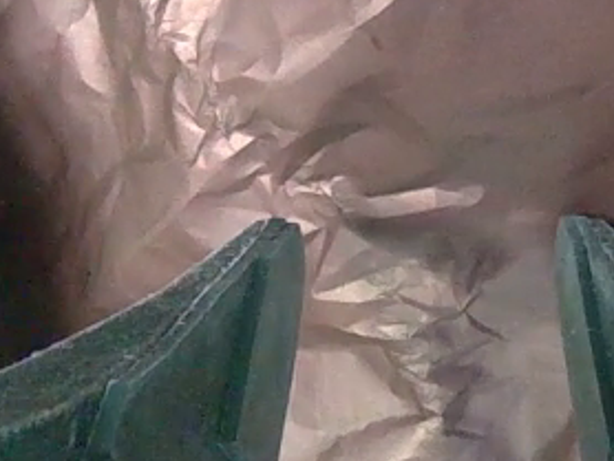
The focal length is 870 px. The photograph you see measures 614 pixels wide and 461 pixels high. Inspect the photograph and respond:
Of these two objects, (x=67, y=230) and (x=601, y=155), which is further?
(x=67, y=230)

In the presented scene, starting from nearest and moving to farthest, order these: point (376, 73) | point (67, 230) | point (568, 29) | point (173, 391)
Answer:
point (173, 391), point (568, 29), point (376, 73), point (67, 230)

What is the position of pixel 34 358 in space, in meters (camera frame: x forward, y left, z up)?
(0.096, 0.027, -0.013)

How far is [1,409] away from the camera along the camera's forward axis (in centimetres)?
7.7

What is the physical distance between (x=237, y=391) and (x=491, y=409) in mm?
74

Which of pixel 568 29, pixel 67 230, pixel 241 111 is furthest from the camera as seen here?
pixel 67 230

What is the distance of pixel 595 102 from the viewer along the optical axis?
126mm

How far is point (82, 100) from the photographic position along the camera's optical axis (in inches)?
7.66

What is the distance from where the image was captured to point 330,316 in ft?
0.600

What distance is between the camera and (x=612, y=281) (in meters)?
0.105

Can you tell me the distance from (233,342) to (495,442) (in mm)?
82

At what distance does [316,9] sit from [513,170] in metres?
0.043

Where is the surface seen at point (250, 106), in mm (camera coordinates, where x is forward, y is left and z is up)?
(160, 10, 23)

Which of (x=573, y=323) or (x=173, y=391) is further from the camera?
(x=573, y=323)

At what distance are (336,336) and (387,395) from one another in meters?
0.017

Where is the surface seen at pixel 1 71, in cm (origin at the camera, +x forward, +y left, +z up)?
(20.6, 6.8, 3.6)

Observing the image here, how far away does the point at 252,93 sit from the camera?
6.25 inches

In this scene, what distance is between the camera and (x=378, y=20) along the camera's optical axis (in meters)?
0.135

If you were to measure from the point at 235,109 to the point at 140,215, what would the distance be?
0.149ft

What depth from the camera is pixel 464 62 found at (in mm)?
133

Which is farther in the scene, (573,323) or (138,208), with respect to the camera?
(138,208)

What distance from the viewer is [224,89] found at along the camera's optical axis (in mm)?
163

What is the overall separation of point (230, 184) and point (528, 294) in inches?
2.43
